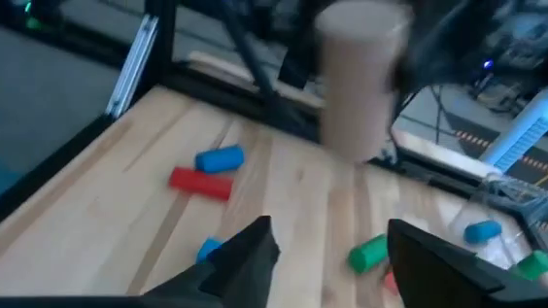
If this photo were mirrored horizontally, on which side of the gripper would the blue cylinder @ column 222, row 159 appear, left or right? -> right
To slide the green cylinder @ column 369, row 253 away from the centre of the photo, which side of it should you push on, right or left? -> left
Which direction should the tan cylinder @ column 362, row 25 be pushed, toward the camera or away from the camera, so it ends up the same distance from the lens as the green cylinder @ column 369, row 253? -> away from the camera
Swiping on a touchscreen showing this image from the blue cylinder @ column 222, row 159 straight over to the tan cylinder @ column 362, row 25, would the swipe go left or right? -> right
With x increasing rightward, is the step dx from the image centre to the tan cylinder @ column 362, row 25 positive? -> yes
